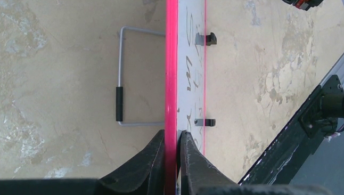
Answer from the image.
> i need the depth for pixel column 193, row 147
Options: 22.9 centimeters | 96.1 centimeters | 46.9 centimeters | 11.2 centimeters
11.2 centimeters
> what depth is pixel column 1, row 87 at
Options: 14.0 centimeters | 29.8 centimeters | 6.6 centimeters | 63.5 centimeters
29.8 centimeters
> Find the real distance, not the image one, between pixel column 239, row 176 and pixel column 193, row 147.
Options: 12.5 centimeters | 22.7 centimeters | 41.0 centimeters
41.0 centimeters
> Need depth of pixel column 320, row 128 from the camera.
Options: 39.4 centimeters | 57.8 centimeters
57.8 centimeters
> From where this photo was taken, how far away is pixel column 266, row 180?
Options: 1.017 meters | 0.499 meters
0.499 meters
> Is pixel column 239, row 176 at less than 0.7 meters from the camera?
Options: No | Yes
Yes
